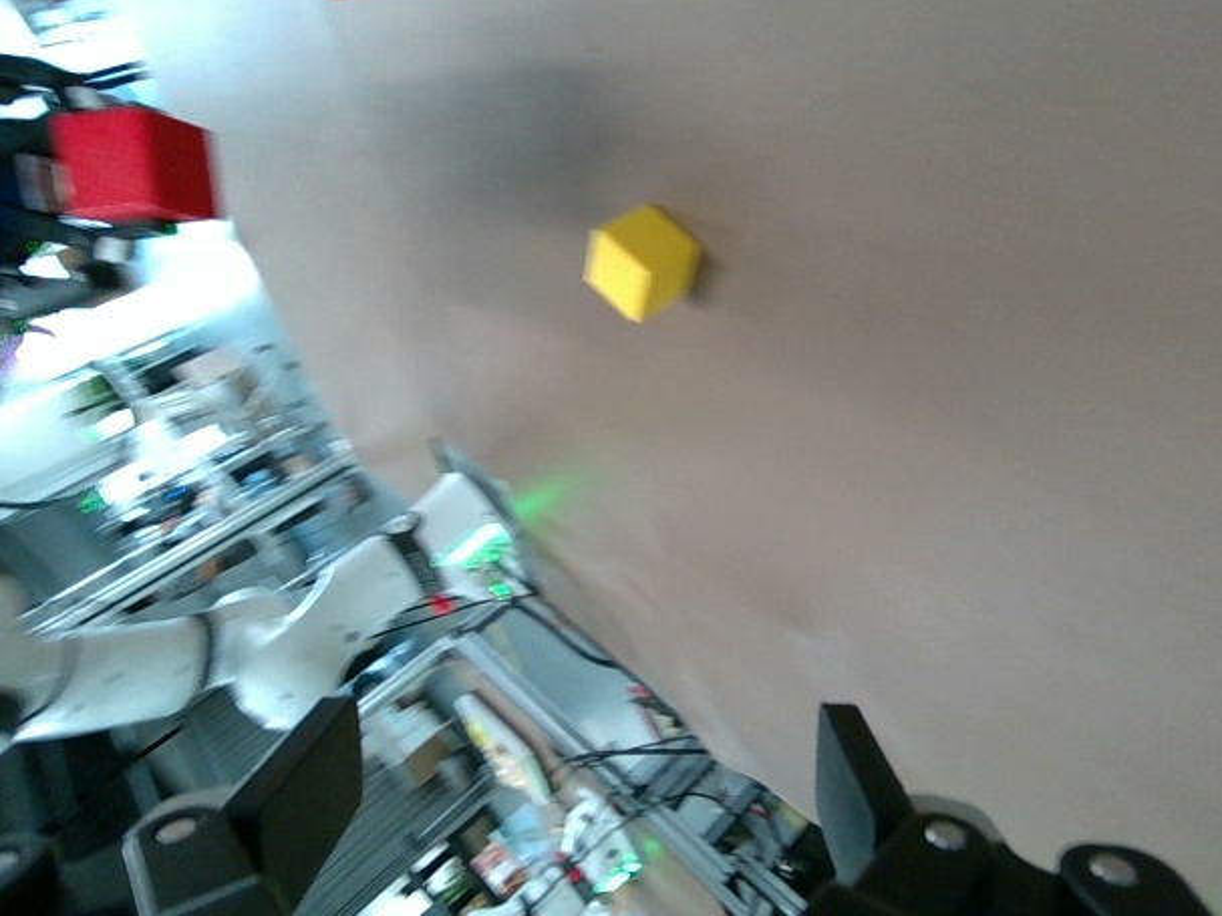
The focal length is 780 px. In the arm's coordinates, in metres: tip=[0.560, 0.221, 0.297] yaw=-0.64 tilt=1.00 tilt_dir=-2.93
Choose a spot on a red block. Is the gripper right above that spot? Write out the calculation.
Red block: pixel (131, 164)
Spot straight below the gripper: (1144, 210)
Gap right in the picture ≈ -0.356 m
Gap up in the picture ≈ -0.013 m, after correcting for the viewing angle (in raw pixels, the point is above the landing spot)
Picture right, in the arm's axes = (cos(yaw), sin(yaw)) = (cos(-0.64), sin(-0.64)) = (0.802, -0.597)
Picture up, in the arm's axes = (-sin(yaw), cos(yaw)) = (0.597, 0.802)
Move = gap right × picture right + gap up × picture up = -0.356 × (0.802, -0.597) + (-0.013) × (0.597, 0.802) = (-0.293, 0.202) m
New position = tip + move = (0.560, 0.221) + (-0.293, 0.202) = (0.267, 0.423) m
Distance to move = √((-0.293)² + 0.202²) = 0.356 m
Lined up (within 0.02 m)? 0.356 ≥ 0.02, so no
